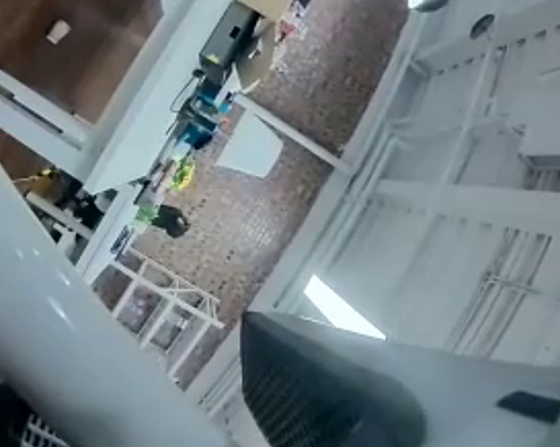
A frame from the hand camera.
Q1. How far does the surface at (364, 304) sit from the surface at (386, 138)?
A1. 1.79m

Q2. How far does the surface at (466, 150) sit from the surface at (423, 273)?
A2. 1.20m

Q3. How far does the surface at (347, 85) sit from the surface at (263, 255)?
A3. 2.31m

